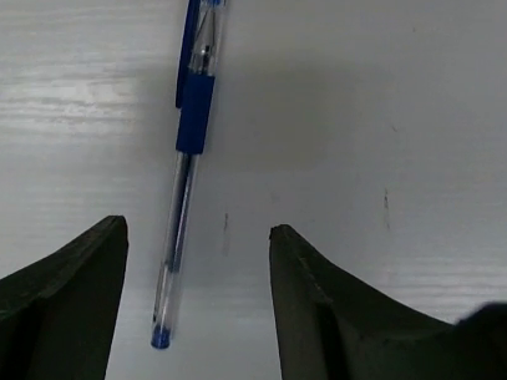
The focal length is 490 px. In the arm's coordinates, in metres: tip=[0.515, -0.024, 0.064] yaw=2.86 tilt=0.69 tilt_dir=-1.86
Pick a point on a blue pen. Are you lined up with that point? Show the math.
Blue pen: at (191, 135)
Where the gripper would land if it went straight down: (199, 196)
Gap right in the image ~ -0.003 m
Gap up in the image ~ 0.025 m
Image right, in the arm's axes = (cos(yaw), sin(yaw)) = (cos(2.86), sin(2.86)) = (-0.961, 0.278)
Image up, in the arm's axes = (-sin(yaw), cos(yaw)) = (-0.278, -0.961)
Move = gap right * image right + gap up * image up = -0.003 * (-0.961, 0.278) + 0.025 * (-0.278, -0.961) = (-0.004, -0.025) m
Target = tip + move = (0.515, -0.024) + (-0.004, -0.025) = (0.511, -0.049) m
Length of the move = sqrt((-0.004)**2 + (-0.025)**2) = 0.025 m
Lined up (within 0.02 m)? 0.025 >= 0.02, so no
